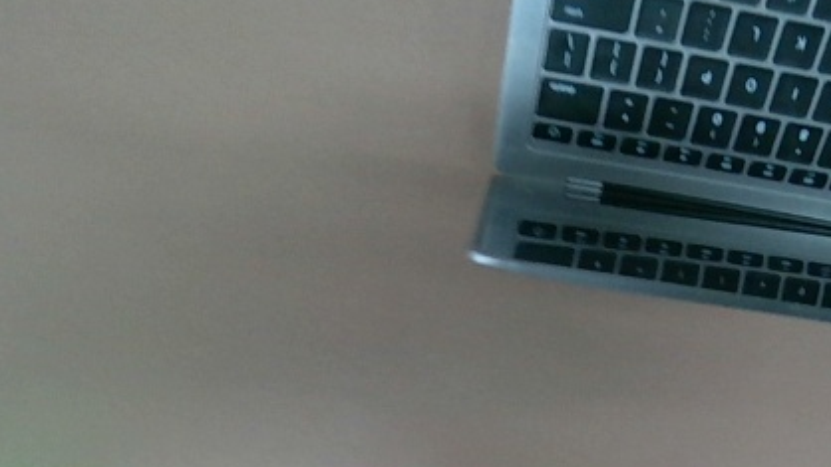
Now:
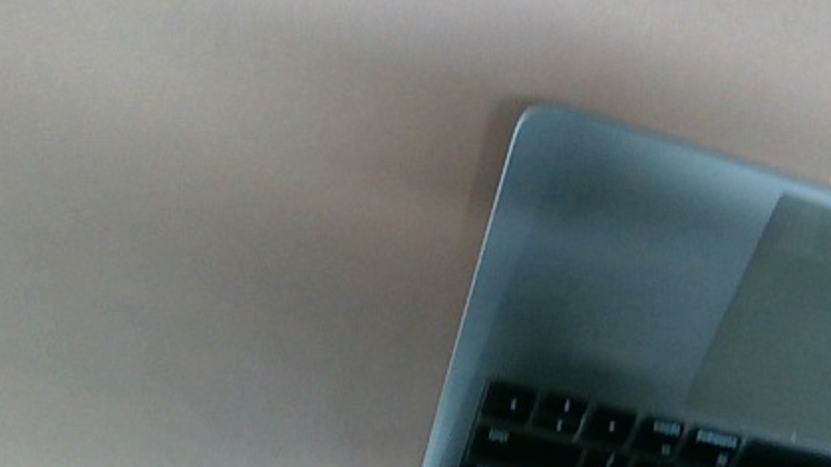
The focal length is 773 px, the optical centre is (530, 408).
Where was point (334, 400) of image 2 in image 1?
out of view
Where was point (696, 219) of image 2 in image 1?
out of view
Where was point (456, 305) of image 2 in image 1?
out of view
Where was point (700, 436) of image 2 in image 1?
out of view
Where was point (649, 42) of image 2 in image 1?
out of view
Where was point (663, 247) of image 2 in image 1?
out of view
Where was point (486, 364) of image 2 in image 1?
out of view
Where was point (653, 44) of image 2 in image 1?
out of view
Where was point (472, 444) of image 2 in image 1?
out of view
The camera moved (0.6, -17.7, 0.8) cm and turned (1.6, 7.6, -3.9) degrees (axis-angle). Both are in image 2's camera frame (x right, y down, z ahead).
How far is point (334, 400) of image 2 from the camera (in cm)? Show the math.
Same point in image 1: out of view, so can't triangulate
Estimated depth ~ 27.4 cm
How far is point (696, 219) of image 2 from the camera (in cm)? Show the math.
Same point in image 1: out of view, so can't triangulate
Estimated depth ~ 24.0 cm
